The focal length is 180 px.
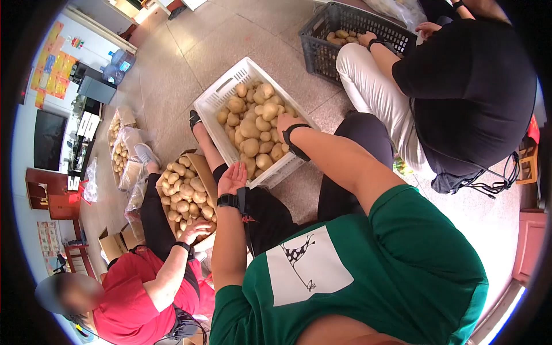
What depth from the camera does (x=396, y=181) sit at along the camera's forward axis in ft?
0.79

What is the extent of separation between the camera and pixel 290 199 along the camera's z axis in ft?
2.67

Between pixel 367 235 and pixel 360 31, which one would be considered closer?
pixel 367 235

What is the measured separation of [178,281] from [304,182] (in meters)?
0.68

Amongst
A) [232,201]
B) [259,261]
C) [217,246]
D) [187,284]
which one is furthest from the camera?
[187,284]

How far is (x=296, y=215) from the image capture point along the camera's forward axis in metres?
0.80

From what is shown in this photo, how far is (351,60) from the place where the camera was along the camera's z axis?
444 millimetres

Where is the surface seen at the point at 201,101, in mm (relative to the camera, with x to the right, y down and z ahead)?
(-368, -302, 704)

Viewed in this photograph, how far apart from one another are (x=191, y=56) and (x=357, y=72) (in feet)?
4.73

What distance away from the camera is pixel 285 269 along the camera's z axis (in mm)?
259

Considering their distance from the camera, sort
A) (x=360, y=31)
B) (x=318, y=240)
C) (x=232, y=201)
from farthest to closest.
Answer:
(x=360, y=31) > (x=232, y=201) > (x=318, y=240)

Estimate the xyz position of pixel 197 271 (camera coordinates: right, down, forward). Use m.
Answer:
(-0.409, 0.499, 0.679)

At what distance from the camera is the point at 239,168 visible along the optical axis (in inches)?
23.17

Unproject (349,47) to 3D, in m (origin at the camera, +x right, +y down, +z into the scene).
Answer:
(0.215, -0.385, 0.442)

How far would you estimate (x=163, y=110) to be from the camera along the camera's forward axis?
1151 mm

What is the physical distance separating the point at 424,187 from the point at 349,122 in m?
0.69

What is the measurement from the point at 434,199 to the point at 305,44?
1.00 meters

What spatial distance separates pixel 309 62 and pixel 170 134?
1.03 m

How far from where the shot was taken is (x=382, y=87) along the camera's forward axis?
1.353 feet

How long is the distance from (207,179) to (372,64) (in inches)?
29.63

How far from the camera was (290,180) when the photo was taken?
32.60 inches

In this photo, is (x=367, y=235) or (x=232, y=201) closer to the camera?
(x=367, y=235)

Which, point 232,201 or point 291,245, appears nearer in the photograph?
point 291,245
